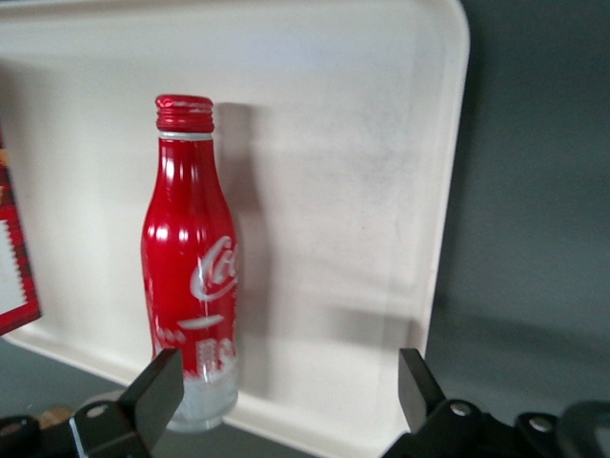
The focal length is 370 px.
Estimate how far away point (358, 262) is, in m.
0.21
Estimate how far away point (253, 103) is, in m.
0.21
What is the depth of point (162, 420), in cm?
12.2
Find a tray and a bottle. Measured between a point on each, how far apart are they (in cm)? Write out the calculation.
Tray: pixel (335, 94), depth: about 19.1 cm
Bottle: pixel (189, 242), depth: about 18.8 cm
Difference across the image: about 10.8 cm
Depth difference = 19.1 - 18.8 = 0.3 cm
Straight-line distance = sqrt(difference across the image^2 + depth difference^2) = sqrt(10.8^2 + 0.3^2) = 10.8 cm
